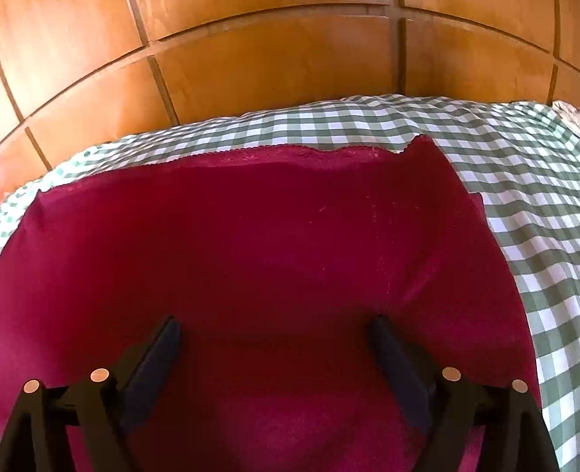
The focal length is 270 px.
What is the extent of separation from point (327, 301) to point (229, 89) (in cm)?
38.5

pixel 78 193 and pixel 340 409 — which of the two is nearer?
pixel 340 409

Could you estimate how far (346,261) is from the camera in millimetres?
129

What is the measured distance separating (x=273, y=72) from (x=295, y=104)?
66 mm

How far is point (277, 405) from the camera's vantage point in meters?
0.088

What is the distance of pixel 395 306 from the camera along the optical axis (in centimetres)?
11.2

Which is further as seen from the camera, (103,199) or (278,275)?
(103,199)

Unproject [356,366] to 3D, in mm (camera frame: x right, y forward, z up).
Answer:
(27, 96, -51)

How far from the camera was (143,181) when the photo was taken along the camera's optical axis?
0.610 feet

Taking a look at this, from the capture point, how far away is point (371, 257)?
129 millimetres

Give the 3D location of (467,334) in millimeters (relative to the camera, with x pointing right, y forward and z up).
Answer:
(78, 95, -42)

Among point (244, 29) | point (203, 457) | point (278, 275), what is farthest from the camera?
point (244, 29)

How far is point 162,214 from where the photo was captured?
6.36 inches

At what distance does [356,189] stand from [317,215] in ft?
0.107

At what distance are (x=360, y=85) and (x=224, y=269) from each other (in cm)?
38.4

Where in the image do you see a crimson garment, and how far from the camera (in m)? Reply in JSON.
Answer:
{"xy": [242, 263], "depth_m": 0.134}

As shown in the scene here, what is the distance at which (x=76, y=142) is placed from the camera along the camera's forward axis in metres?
0.402

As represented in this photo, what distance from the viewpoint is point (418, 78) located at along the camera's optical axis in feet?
1.173
